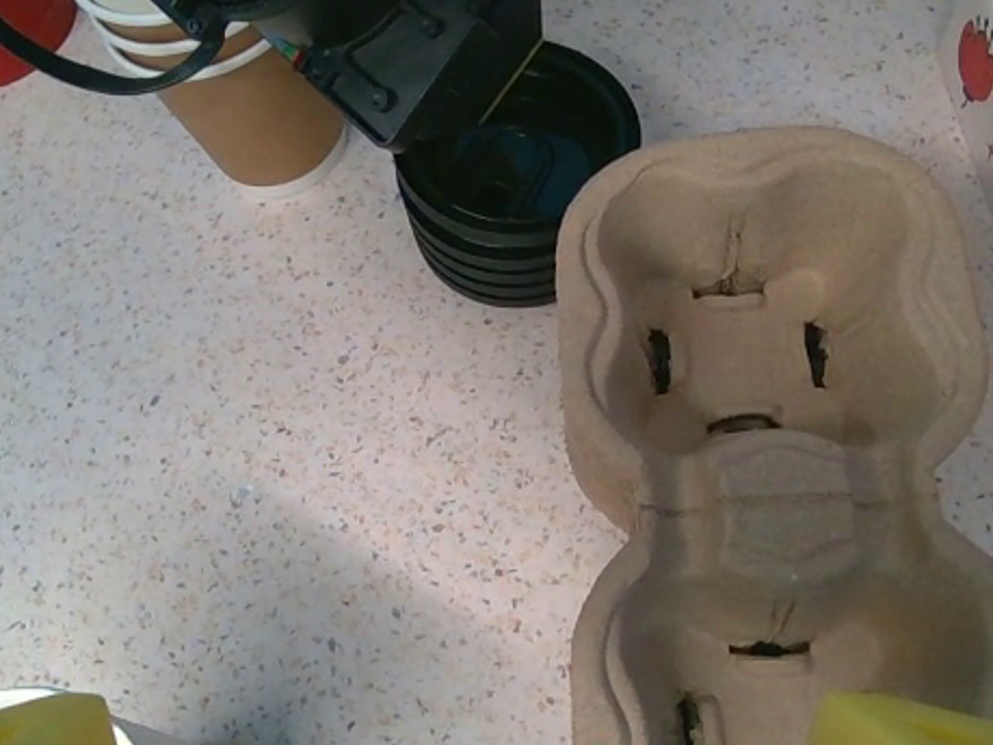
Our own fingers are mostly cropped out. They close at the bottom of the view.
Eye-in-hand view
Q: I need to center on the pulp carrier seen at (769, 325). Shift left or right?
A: right
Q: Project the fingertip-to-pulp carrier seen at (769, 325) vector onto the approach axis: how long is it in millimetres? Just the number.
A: 177
